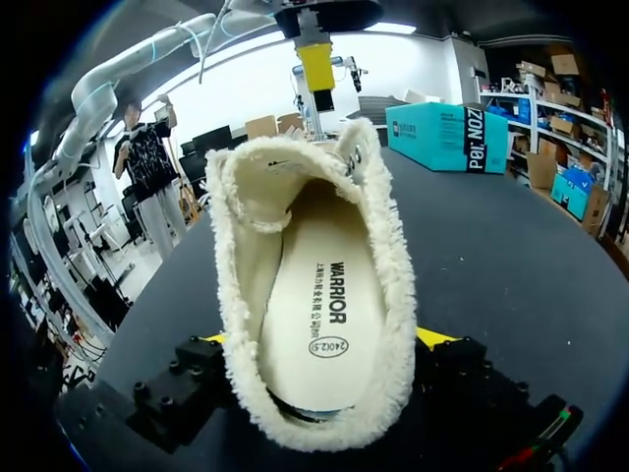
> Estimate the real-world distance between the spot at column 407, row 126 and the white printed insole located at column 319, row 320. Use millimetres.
516 millimeters
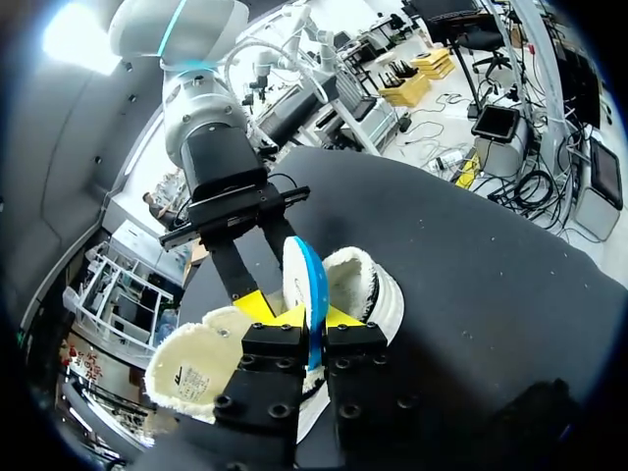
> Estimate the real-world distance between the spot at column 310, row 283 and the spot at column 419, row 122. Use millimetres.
1889 millimeters
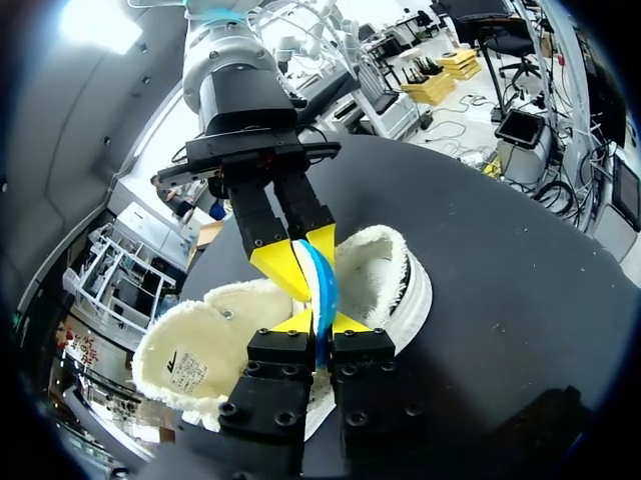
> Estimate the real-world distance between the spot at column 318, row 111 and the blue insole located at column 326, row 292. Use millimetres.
1195 millimeters
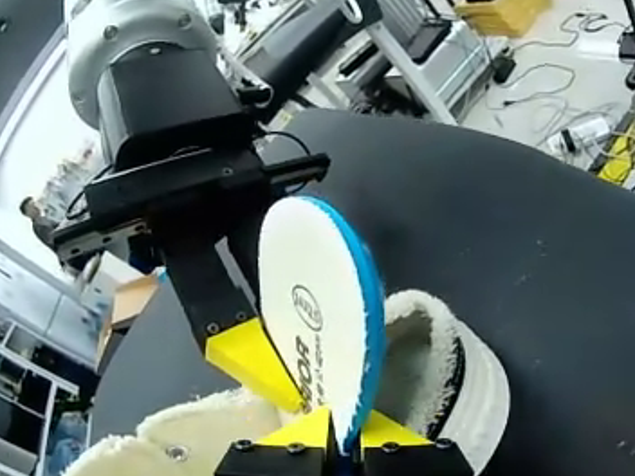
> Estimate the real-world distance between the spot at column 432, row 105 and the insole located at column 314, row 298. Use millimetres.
1547 millimeters
